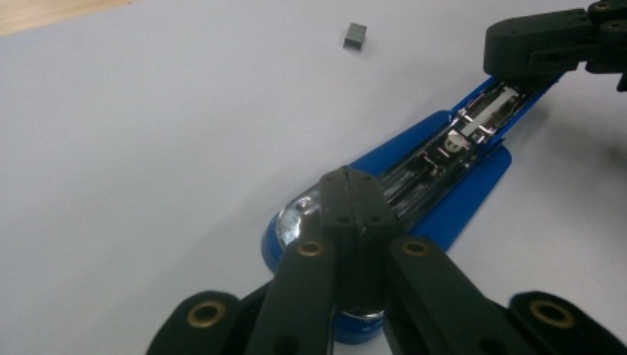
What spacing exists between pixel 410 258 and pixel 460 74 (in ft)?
0.682

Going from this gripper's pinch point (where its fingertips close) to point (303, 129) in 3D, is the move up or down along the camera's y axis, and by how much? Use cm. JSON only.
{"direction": "up", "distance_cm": 3.4}

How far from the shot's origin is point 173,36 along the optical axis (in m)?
0.209

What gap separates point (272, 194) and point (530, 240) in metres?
0.124

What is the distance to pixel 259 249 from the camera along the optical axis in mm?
131

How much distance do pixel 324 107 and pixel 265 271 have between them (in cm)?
10.4

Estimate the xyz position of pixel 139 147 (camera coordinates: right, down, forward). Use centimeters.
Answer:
(-8.3, -1.5, 15.3)

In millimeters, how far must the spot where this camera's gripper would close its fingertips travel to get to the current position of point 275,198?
43

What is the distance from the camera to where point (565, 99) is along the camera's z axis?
0.230 metres

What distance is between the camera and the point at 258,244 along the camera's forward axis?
0.132 metres

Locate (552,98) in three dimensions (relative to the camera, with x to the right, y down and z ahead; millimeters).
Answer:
(172, -57, 230)

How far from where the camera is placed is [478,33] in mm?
274

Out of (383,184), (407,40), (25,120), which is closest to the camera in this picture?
(383,184)

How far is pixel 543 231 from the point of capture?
15.6 centimetres

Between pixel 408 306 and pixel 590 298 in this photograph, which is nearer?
pixel 408 306

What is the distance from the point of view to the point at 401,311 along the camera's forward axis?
0.065m

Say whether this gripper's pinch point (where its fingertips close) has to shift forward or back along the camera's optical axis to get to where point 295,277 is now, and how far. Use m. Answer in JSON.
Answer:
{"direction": "back", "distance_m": 0.052}

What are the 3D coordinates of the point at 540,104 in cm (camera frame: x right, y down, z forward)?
(15.8, -5.1, 22.3)

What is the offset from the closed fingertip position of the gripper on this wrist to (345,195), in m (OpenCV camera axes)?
(-0.001, -0.002, -0.022)

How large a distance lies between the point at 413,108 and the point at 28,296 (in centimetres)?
20.2

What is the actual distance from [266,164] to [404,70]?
0.424ft

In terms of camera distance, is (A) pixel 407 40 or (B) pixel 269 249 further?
(A) pixel 407 40

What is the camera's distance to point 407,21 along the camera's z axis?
26.9 centimetres

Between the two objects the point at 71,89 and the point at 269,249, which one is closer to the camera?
the point at 269,249

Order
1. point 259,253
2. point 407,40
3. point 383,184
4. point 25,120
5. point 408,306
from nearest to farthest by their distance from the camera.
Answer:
point 408,306 < point 383,184 < point 259,253 < point 25,120 < point 407,40

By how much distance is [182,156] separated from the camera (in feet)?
0.503
